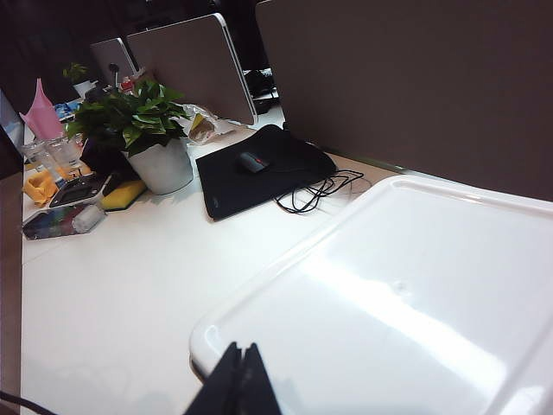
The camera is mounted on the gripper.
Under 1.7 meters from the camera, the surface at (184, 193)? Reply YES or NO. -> YES.
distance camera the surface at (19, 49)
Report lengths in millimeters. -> From the lens, the surface at (19, 49) is about 3002 millimeters away.
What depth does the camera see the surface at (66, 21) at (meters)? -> The surface at (66, 21) has a depth from the camera of 3.026 meters.
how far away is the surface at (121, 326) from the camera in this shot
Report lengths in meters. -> The surface at (121, 326) is at a depth of 0.605 meters.
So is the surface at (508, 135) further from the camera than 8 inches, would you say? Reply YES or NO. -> YES.
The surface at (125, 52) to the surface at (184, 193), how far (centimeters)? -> Measured point to point, the surface at (125, 52) and the surface at (184, 193) are 160.6 centimeters apart.
